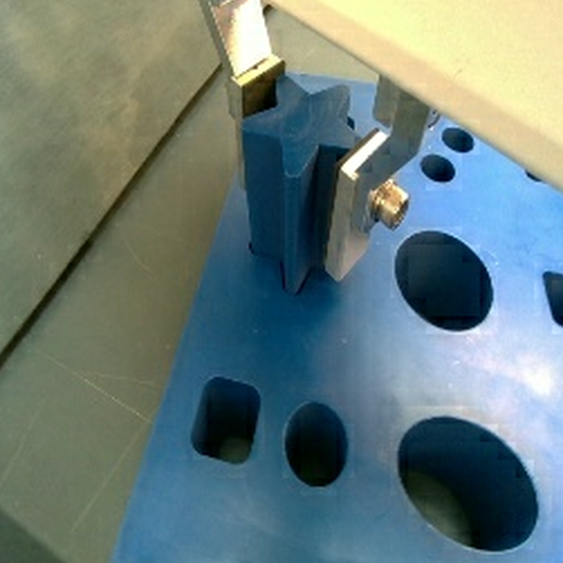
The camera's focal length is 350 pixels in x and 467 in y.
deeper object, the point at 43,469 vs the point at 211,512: the point at 43,469
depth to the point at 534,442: 4.8 inches
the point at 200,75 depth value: 12.5 inches
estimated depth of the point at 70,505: 6.3 inches
